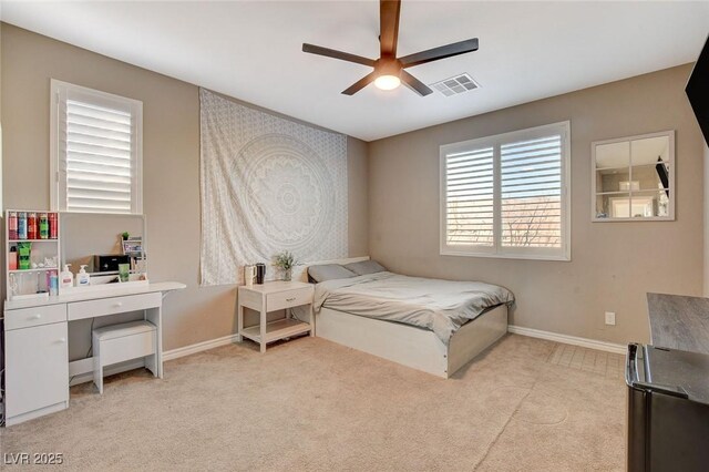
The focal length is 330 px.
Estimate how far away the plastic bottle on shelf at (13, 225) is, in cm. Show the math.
Edge pixels: (12, 211), (13, 240)
Physical size ≈ 19.8 cm
Apparent size = √((13 - 12)² + (240 - 211)²) = 29 px
Depth = focal length × physical size / apparent size = 330 × 19.8 / 29 = 225.3 cm
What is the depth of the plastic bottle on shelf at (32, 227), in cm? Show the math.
Edge pixels: (32, 212), (32, 239)
Physical size ≈ 19.6 cm
Apparent size = 239 - 212 = 27 px
Depth = focal length × physical size / apparent size = 330 × 19.6 / 27 = 239.6 cm
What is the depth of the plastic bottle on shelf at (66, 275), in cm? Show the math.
Edge pixels: (66, 263), (67, 287)
Physical size ≈ 17.9 cm
Apparent size = √((67 - 66)² + (287 - 263)²) = 24 px
Depth = focal length × physical size / apparent size = 330 × 17.9 / 24 = 246.1 cm
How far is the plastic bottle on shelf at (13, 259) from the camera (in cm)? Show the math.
Edge pixels: (12, 245), (12, 270)
Physical size ≈ 17.0 cm
Apparent size = 270 - 245 = 25 px
Depth = focal length × physical size / apparent size = 330 × 17.0 / 25 = 224.4 cm
